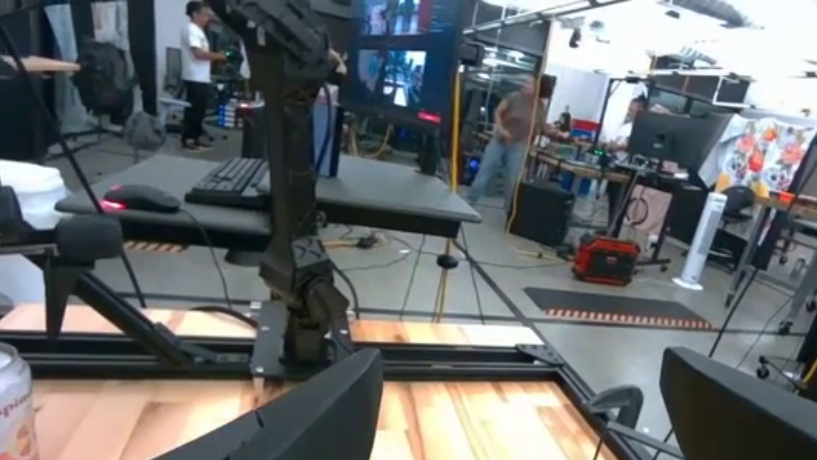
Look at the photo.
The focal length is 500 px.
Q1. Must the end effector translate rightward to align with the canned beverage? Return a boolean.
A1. false

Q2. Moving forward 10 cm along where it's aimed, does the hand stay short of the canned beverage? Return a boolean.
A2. true

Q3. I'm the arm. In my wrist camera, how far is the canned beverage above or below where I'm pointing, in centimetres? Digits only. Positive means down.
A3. 18.0

